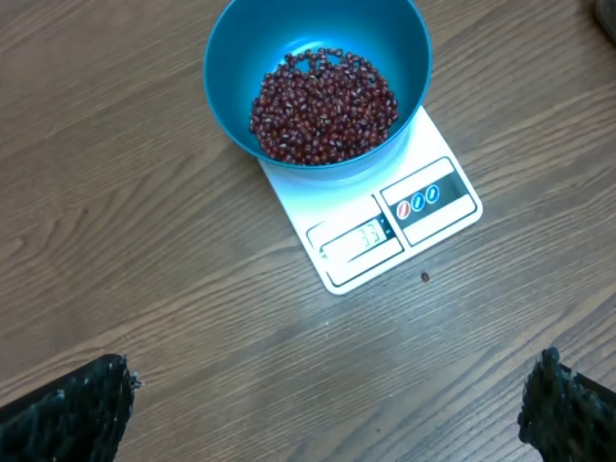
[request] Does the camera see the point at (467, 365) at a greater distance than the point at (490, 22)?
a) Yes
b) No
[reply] b) No
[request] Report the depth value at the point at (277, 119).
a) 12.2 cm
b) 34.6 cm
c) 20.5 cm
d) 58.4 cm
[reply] b) 34.6 cm
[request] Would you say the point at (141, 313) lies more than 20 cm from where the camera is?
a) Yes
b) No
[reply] a) Yes
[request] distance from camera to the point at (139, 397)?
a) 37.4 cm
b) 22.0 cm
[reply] a) 37.4 cm
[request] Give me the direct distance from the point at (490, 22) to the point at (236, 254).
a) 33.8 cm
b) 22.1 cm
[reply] a) 33.8 cm
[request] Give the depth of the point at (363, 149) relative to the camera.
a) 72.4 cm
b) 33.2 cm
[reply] b) 33.2 cm
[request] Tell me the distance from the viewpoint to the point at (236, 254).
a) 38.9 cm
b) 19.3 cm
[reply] a) 38.9 cm
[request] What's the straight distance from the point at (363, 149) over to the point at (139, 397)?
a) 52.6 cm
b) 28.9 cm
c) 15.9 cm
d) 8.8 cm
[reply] b) 28.9 cm
